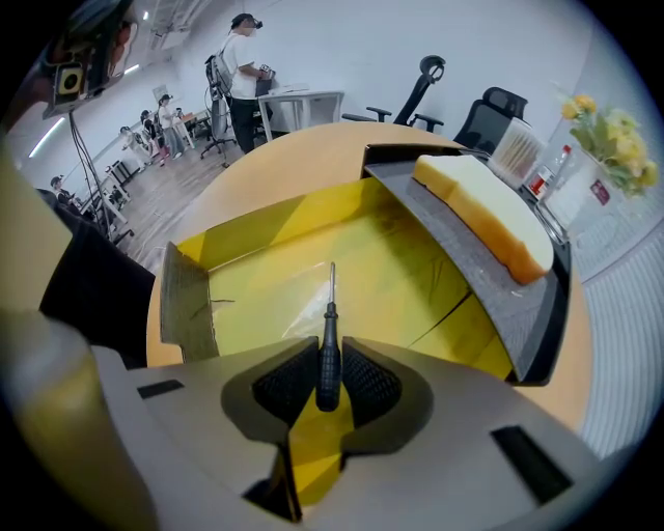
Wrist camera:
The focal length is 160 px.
Identify whichever of the open yellow container at pixel (x=259, y=259) and the slim black screwdriver at pixel (x=328, y=346) lies farther from the camera.
A) the open yellow container B) the slim black screwdriver
A
Of point (x=357, y=183) and point (x=425, y=180), which sits deeper in the scene?
A) point (x=425, y=180) B) point (x=357, y=183)
B
Give me the difference in range between point (x=212, y=177) and point (x=325, y=238), the first being farther.
A) 278.9 centimetres B) 137.2 centimetres
B
Work out how far point (x=330, y=301) is from the camera's viewpoint.
A) 1.3 centimetres B) 5.9 centimetres C) 2.8 centimetres D) 12.9 centimetres
D
